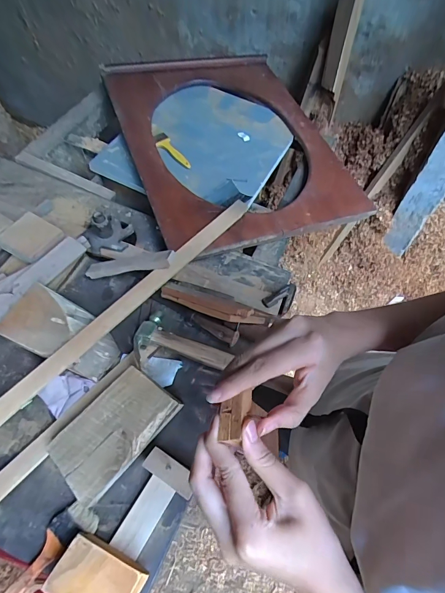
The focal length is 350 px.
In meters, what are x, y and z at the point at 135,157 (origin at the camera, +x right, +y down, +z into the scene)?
(-0.209, -0.340, 0.902)

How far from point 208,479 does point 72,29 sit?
178.3 cm

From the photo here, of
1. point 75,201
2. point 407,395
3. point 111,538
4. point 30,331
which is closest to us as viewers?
point 407,395

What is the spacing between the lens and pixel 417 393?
0.27 m

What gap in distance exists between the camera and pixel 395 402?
0.936 ft

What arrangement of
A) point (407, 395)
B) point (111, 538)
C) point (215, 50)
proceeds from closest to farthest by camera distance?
point (407, 395), point (111, 538), point (215, 50)

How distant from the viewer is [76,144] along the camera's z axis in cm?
99.5

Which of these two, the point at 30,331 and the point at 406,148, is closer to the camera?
the point at 30,331

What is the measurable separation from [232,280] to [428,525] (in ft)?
1.91

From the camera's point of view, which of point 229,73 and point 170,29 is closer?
point 229,73

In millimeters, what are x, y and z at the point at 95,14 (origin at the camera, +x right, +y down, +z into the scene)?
(-452, -1014, 1369)

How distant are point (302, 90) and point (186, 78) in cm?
41.2

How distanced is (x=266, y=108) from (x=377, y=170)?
16.67 inches

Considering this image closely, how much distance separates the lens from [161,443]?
0.58 metres

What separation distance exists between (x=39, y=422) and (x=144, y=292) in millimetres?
284

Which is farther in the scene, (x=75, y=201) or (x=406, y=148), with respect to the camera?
(x=406, y=148)

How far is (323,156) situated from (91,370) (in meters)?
0.79

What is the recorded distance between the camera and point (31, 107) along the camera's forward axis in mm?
1851

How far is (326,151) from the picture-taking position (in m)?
0.98

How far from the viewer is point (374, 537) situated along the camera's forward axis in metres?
0.27

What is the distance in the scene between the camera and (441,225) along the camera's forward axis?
1.38m

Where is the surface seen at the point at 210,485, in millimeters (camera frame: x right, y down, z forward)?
(-8, 132, 234)

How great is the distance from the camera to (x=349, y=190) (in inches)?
34.03
